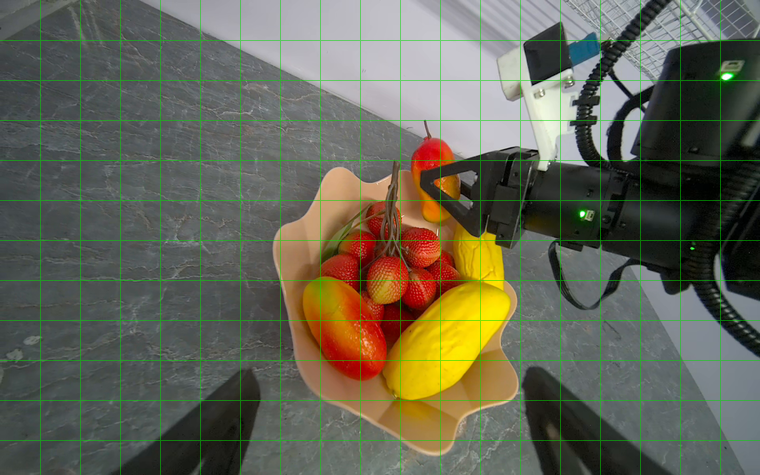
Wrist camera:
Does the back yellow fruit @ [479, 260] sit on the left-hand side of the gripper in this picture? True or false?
false

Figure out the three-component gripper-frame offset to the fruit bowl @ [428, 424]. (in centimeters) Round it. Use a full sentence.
In the end effector's own frame, reaching the fruit bowl @ [428, 424] takes a move of 3 centimetres to the right, 12 centimetres down and 6 centimetres forward.

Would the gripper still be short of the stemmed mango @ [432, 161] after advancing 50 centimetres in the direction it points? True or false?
false

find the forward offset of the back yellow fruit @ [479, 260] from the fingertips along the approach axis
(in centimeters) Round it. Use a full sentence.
In the pointing direction, the distance still to close between the jaws and the back yellow fruit @ [479, 260] is 17 centimetres.

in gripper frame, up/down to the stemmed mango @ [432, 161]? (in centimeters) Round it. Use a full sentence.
To line the gripper up with the stemmed mango @ [432, 161] in its own frame, it must move 3 centimetres up.

